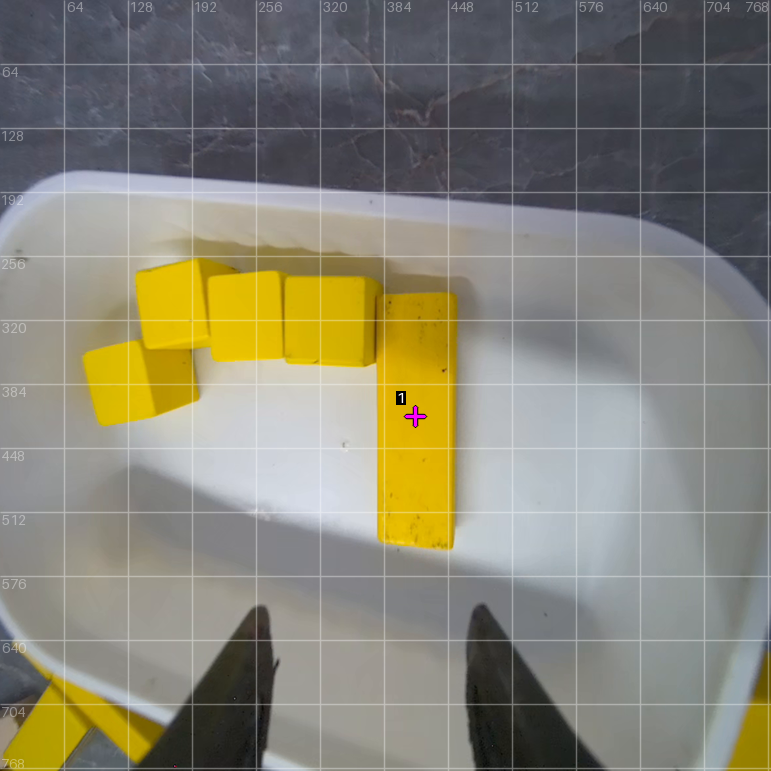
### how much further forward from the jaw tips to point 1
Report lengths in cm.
8.2 centimetres

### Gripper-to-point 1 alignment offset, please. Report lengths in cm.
1.8 centimetres right; 0.3 centimetres up

